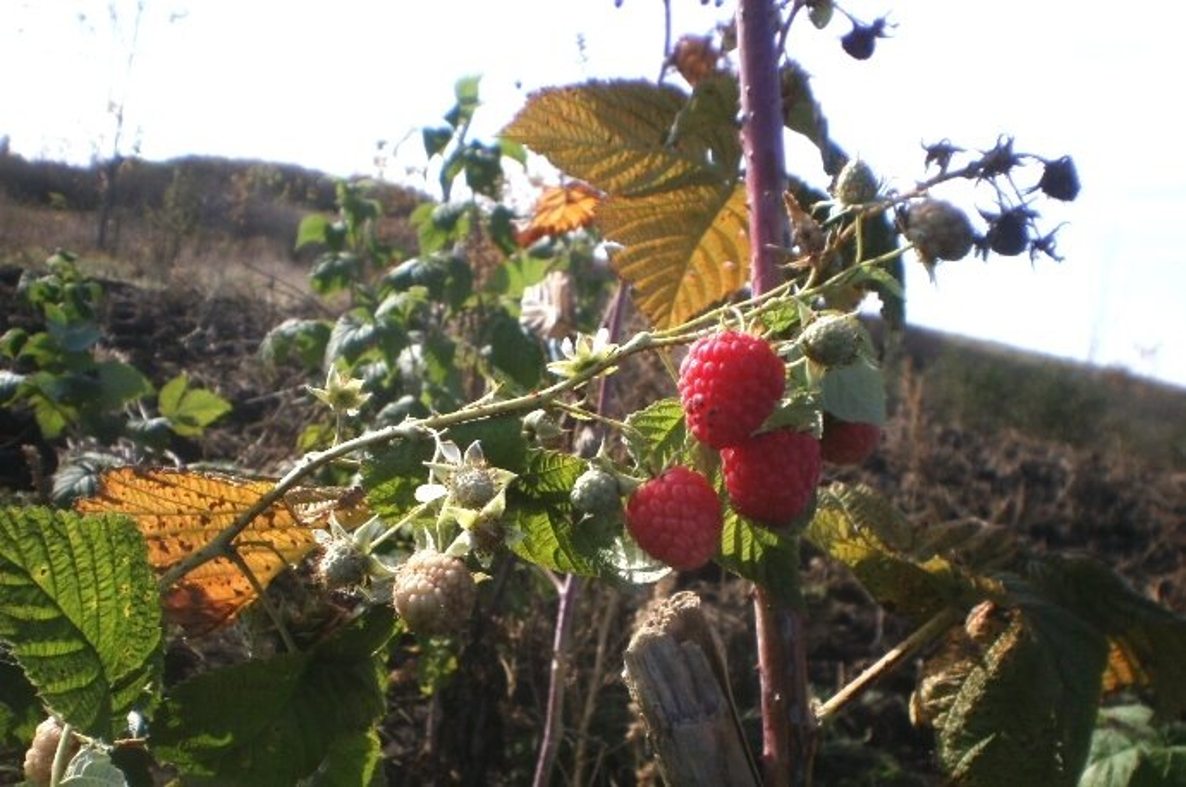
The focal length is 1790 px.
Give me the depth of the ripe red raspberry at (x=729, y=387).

~0.327 m

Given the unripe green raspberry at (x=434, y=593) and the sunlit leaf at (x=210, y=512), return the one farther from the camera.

the sunlit leaf

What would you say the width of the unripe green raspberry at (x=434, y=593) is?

~0.015 m

